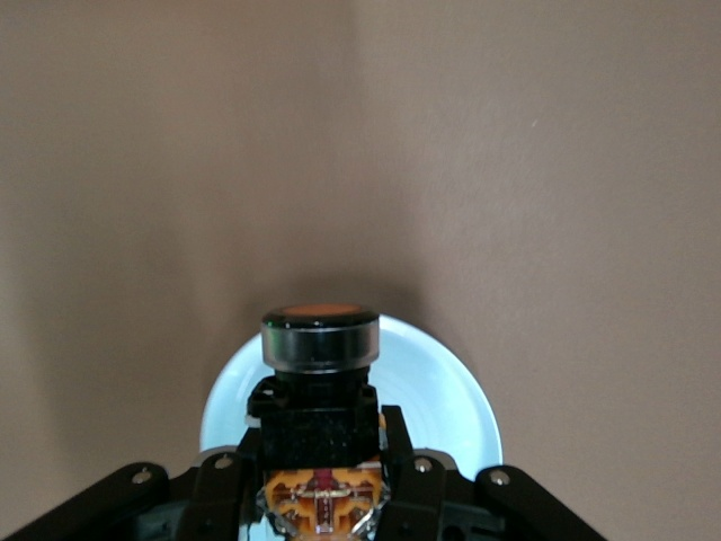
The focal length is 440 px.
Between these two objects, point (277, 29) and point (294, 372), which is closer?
point (294, 372)

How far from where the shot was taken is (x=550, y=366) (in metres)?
0.267

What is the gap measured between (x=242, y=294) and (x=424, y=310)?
0.383 ft

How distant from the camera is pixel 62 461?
0.307 m

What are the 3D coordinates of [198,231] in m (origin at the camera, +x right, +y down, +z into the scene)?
(-0.106, -0.026, 0.281)

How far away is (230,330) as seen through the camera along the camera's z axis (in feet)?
0.936

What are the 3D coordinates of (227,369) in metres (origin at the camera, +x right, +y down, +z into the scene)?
(-0.085, 0.061, 0.272)

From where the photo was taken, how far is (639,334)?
0.851 feet

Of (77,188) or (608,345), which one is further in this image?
(77,188)

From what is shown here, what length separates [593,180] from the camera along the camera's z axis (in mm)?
254

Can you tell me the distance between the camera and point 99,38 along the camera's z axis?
27.5cm

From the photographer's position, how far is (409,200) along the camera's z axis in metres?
0.266

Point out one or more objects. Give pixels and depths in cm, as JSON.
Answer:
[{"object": "switch", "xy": [318, 339], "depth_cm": 12.6}, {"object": "blue plate", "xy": [451, 395], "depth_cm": 26.5}]

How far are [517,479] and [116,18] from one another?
33.2cm

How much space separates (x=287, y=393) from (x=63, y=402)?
0.260 m

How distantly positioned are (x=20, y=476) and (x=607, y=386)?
40.5 cm

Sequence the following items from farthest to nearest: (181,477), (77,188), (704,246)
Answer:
(77,188)
(704,246)
(181,477)

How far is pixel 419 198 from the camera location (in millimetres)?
265
